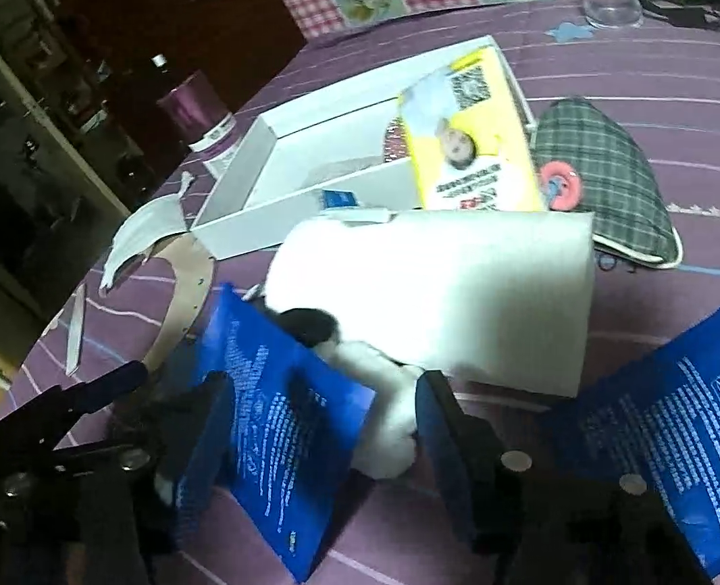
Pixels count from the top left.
Which has the larger depth value, the point at [117, 497] or the point at [540, 61]?
That's the point at [540, 61].
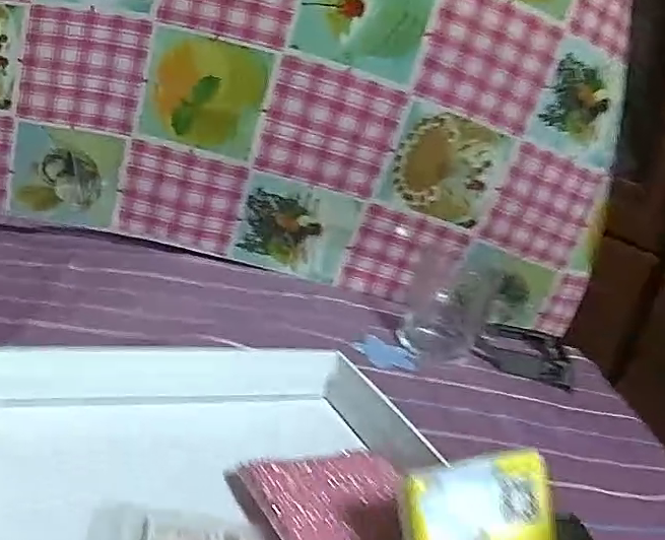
Which has the larger depth value, the point at [123, 467] or the point at [160, 172]?
That's the point at [160, 172].
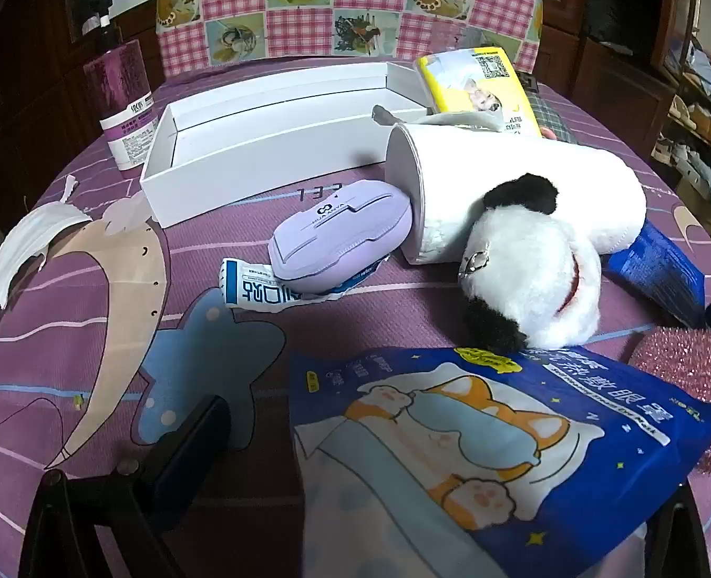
Which has the larger depth value, the point at [292, 366] or the point at [559, 66]?
That's the point at [559, 66].
